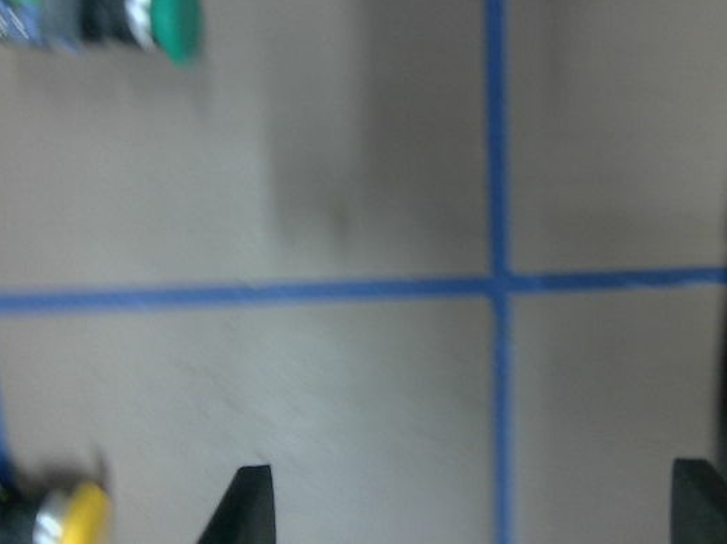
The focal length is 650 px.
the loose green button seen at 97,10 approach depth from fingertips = 10.3 centimetres
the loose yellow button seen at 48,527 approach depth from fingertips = 11.2 centimetres
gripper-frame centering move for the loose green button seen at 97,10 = left by 13.5 centimetres, then up by 13.6 centimetres
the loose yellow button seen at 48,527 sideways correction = left by 17.3 centimetres
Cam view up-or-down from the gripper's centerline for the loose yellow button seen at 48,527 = down
